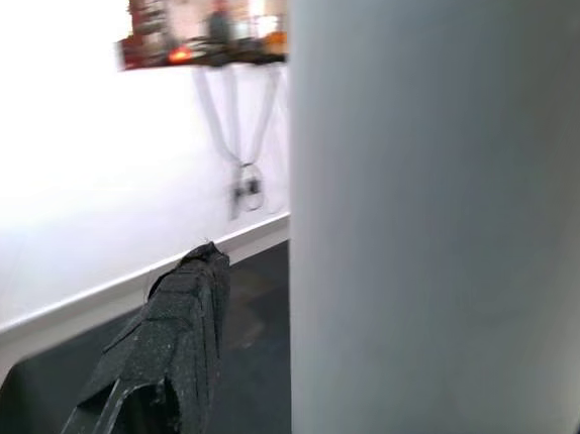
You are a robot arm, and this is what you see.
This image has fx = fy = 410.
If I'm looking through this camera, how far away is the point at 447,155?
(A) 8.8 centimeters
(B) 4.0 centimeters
(B) 4.0 centimeters
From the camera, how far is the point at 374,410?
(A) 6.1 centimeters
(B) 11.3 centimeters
(A) 6.1 centimeters
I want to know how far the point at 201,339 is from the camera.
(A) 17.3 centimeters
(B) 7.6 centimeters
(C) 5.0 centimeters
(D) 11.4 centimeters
(B) 7.6 centimeters
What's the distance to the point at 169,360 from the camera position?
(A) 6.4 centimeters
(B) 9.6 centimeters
(A) 6.4 centimeters
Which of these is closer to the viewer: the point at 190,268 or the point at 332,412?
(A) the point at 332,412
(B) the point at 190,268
(A) the point at 332,412
